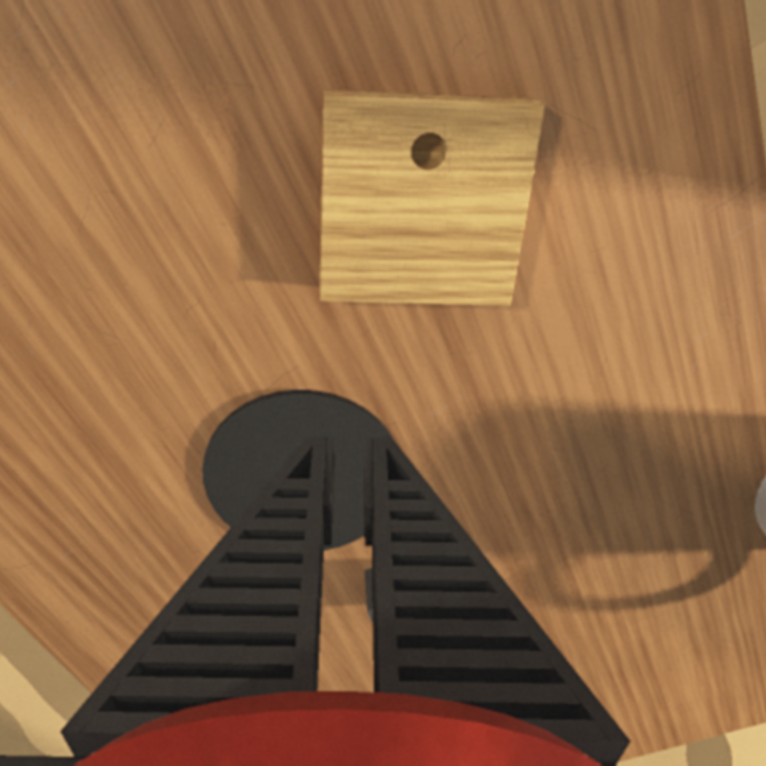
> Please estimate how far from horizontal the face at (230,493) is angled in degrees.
about 0 deg
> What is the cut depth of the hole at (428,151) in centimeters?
about 1 centimetre
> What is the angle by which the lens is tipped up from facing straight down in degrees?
about 30 deg
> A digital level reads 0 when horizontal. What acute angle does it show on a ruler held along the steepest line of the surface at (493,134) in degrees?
about 0 deg
